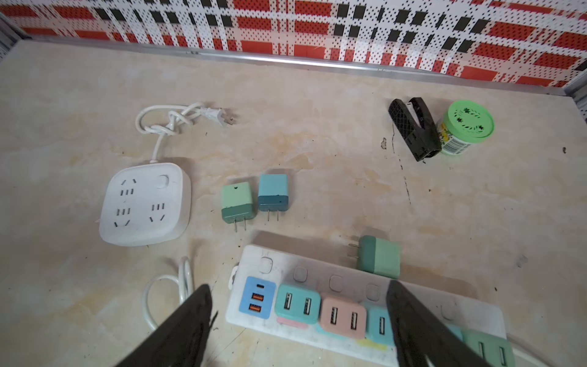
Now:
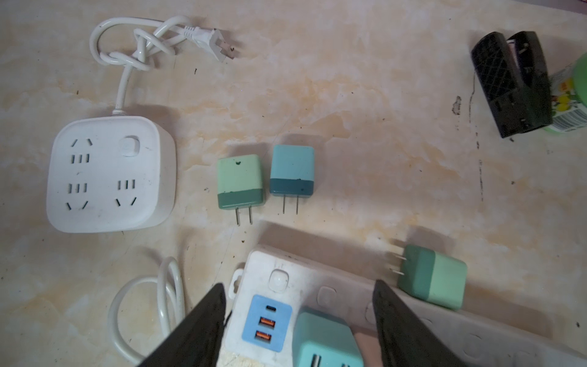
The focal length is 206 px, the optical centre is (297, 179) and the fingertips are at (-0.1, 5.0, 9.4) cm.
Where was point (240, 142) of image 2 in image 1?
[237, 177]
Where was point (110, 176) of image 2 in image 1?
[147, 202]
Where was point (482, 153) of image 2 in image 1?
[405, 172]
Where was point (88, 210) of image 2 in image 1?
[129, 226]
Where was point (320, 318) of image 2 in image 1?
[295, 288]
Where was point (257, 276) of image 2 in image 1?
[250, 263]
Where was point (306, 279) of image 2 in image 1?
[285, 262]
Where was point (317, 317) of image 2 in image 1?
[293, 288]
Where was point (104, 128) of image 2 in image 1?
[144, 171]
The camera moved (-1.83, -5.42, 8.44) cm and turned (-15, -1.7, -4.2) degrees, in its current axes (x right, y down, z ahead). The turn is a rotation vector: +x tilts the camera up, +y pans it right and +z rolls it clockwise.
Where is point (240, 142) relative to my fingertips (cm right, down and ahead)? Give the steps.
Match in image 1: (237, 177)
Lens distortion: small, but non-square pixels can throw off triangulation
Estimated depth ≈ 22.1 cm
Right of the camera ≈ -6.1 cm
Down from the camera ≈ -3.7 cm
From the fingertips = (right, down, depth) - fingertips = (-6.1, -3.7, 22.1) - (-0.1, 5.0, 9.4) = (-6.0, -8.7, 12.7) cm
If I closed now, would that point be between the fingertips? no
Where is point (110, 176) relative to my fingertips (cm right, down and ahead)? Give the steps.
Match in image 1: (147, 202)
Lens distortion: small
Without the rotation = (147, 202) rotated by (15, 1.7, 4.2) degrees = (155, 137)
Shift in x = 155 - 110 = 45 px
Pixels from centre = 155 - 297 = -142 px
Depth = (focal length · move right - pixels from centre · move ahead) / shift = (206 · (-1.83) - (-142) · 8.44) / 45 = (-376.98 - (-1198.48)) / 45 = 821.5 / 45 = 18.3 cm
Right of the camera = (x - centre x) · depth / focal length = (110 - 297) · 18.3 / 206 = -16.6 cm
Down from the camera = (y - centre y) · depth / focal length = (176 - 179) · 18.3 / 206 = -0.3 cm
From the fingertips = (right, down, depth) - fingertips = (-16.6, -0.3, 18.3) - (-0.1, 5.0, 9.4) = (-16.5, -5.3, 8.9) cm
If I closed now, would that point be between the fingertips? no
